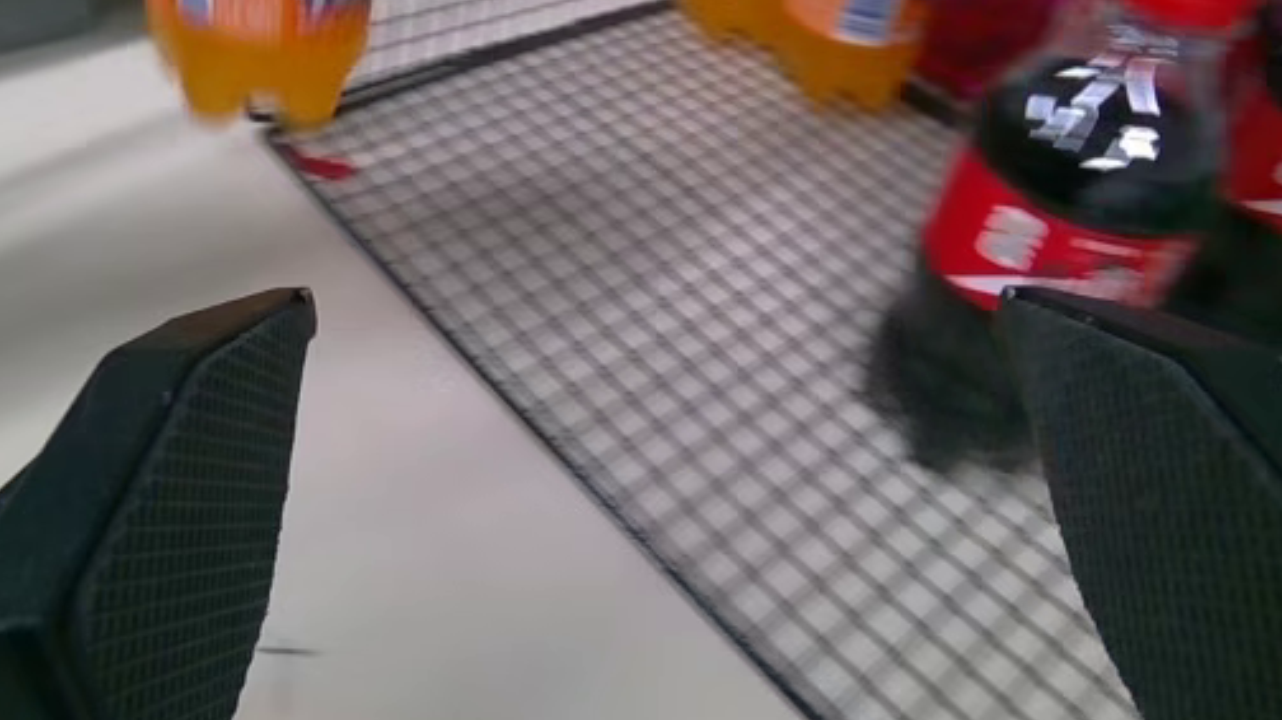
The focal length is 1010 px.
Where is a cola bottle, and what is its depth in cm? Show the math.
Pixel: (1087, 169)
Opposite edges: (967, 144), (1193, 249)
Span in the image = √((1193 - 967)² + (249 - 144)²) = 249 px
Real span ≈ 5.8 cm
Depth = focal length · real span / span in the image = 1010 · 5.8 / 249 = 23.5 cm
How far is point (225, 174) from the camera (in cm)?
35.9
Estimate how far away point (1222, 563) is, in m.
0.07
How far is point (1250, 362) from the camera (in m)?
0.07
